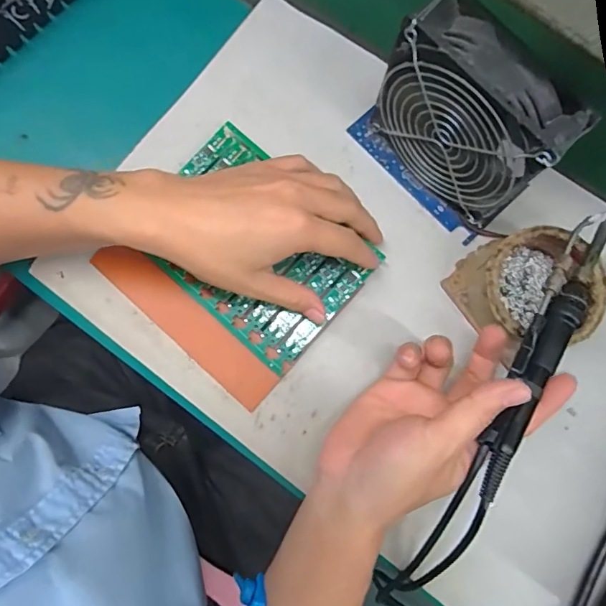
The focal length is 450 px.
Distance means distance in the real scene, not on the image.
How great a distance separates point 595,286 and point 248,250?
0.242m

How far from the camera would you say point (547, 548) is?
326mm

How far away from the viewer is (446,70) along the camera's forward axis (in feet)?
0.874

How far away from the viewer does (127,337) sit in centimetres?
34.5

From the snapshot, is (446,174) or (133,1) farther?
(133,1)

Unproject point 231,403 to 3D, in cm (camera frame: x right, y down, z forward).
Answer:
(-5.4, 7.5, 34.2)

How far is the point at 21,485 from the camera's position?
31.7cm

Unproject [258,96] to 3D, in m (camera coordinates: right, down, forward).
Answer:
(-0.038, -0.175, 0.379)

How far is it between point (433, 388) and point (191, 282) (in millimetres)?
193

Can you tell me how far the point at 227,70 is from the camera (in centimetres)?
37.8

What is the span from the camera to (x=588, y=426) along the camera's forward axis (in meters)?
0.344

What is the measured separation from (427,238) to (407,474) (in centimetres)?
18.7

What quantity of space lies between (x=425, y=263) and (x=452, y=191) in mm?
58

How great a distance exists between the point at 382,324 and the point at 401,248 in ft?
0.208

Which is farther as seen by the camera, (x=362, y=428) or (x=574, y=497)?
(x=574, y=497)

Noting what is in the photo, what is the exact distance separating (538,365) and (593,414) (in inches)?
3.81

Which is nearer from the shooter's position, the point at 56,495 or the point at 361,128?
the point at 56,495

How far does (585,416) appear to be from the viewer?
13.65 inches

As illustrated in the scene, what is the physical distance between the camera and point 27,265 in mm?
348

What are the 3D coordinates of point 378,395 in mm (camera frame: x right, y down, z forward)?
(52, 64, 318)

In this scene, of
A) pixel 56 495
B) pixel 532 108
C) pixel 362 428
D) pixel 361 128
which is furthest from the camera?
pixel 361 128

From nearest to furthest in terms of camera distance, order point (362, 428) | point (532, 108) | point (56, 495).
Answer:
point (532, 108)
point (362, 428)
point (56, 495)

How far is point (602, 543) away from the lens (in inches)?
12.73
